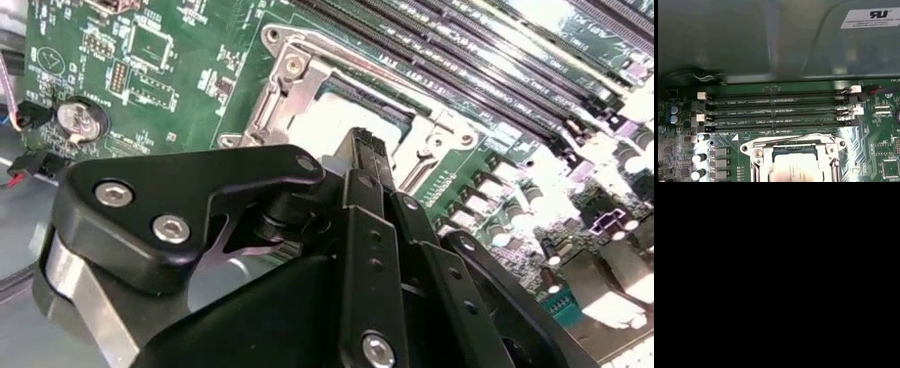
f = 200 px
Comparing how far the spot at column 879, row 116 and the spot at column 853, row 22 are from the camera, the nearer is the spot at column 853, row 22.
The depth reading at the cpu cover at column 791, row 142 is 19 centimeters.
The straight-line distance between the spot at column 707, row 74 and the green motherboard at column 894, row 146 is 19 centimeters.
